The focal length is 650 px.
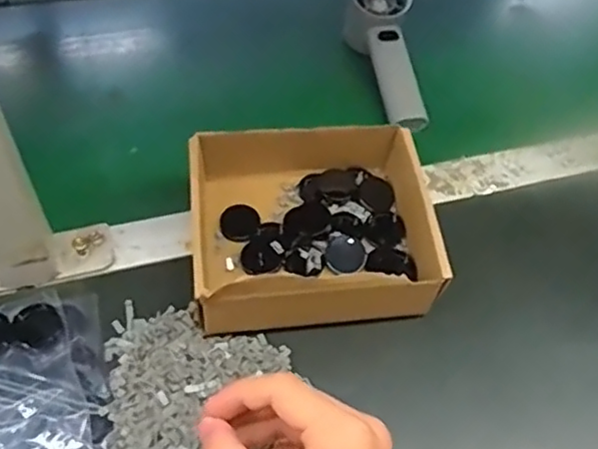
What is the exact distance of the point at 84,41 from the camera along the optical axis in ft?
2.113

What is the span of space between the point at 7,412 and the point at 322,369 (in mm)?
198

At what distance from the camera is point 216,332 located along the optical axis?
436mm

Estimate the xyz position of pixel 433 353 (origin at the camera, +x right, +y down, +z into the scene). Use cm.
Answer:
(9.5, 9.1, 45.4)

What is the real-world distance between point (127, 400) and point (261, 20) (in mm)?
433

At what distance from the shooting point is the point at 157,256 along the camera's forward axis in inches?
18.84

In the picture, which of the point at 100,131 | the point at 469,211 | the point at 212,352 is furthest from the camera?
the point at 100,131

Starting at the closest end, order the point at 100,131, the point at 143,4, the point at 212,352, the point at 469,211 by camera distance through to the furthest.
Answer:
1. the point at 212,352
2. the point at 469,211
3. the point at 100,131
4. the point at 143,4

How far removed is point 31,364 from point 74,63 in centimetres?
33.1

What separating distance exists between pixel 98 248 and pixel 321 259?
0.533 ft

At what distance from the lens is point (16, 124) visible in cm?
60.9

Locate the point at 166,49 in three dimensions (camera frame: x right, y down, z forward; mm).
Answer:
(-134, -177, 656)

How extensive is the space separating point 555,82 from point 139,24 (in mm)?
492

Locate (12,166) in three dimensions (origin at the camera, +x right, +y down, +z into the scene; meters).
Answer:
(-0.165, -0.033, 0.376)

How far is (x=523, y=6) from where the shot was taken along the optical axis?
798 millimetres

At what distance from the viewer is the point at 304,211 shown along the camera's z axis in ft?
1.618

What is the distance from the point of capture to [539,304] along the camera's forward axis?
47.5cm

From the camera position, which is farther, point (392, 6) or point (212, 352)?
point (392, 6)

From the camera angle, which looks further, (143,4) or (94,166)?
(143,4)

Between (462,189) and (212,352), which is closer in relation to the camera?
(212,352)

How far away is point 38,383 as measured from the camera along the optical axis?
408mm

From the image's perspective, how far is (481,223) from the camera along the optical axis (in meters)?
0.503

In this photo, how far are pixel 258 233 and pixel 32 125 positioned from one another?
0.268 meters
